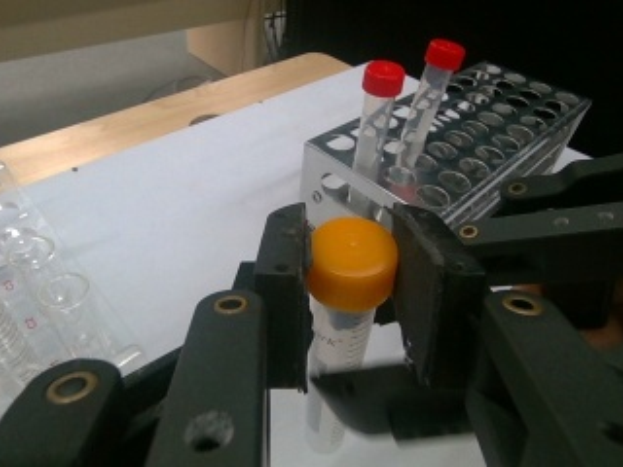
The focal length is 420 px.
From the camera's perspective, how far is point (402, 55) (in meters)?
1.168

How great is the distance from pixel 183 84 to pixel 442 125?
190.7 cm

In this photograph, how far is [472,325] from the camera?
0.246 ft

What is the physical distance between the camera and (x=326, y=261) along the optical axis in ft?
0.320

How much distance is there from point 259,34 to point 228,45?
0.739 ft

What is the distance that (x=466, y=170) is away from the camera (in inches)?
10.32

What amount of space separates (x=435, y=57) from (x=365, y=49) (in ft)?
3.635

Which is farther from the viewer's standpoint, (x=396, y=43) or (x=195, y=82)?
(x=195, y=82)

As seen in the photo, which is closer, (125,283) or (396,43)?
(125,283)

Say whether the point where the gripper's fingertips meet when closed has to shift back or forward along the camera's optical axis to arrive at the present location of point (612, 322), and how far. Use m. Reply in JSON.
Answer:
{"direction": "forward", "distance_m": 0.019}

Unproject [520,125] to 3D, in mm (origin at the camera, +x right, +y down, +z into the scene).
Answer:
(153, -79, 309)

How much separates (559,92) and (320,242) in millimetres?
353

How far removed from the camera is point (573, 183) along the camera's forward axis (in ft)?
0.365

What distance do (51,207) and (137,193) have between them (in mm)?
61

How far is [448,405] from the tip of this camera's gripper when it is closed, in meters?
0.043

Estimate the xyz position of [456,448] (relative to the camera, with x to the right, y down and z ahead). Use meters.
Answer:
(0.074, 0.109, 0.214)

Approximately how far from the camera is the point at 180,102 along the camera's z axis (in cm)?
48.2

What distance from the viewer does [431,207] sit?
0.233m

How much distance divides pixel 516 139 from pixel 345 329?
250mm

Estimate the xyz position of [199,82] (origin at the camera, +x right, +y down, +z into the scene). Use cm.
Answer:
(-52.7, -71.1, 197.9)

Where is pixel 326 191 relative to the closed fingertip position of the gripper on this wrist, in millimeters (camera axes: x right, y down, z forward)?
(2, -35, 168)

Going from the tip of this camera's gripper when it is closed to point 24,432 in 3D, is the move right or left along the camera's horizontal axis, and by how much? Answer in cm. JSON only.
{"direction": "left", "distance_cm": 4.2}

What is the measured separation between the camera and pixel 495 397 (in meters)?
0.072

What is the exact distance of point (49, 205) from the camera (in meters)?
0.309

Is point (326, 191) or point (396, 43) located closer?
point (326, 191)

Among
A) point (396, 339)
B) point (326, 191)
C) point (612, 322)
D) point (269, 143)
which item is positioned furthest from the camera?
point (269, 143)

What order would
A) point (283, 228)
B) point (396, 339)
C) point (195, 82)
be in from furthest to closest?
point (195, 82)
point (396, 339)
point (283, 228)
